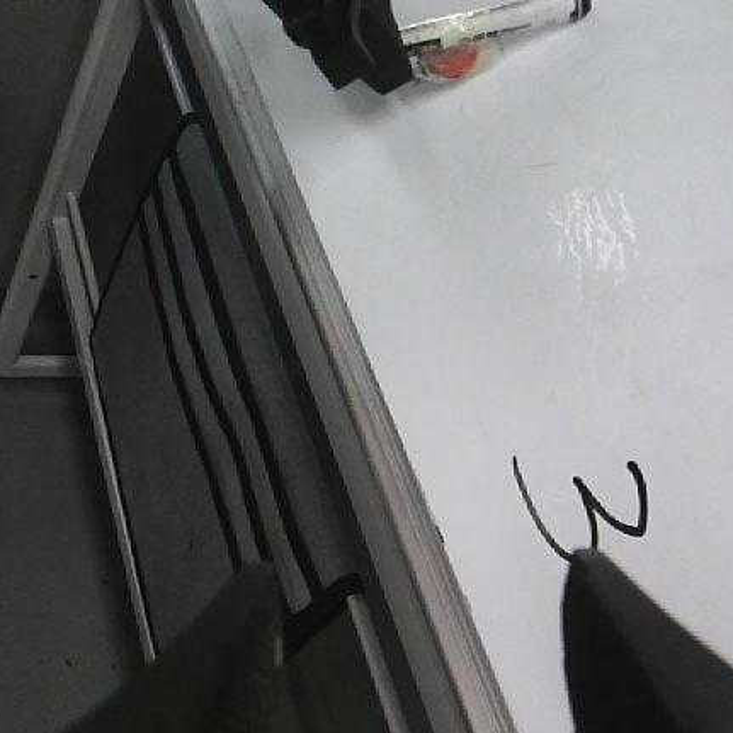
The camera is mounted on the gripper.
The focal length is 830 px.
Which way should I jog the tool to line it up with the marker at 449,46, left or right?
Right.
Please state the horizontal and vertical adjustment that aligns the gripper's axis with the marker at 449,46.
0.016 meters to the right, 0.086 meters up.
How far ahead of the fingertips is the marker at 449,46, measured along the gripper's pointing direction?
Roughly 0.386 meters.
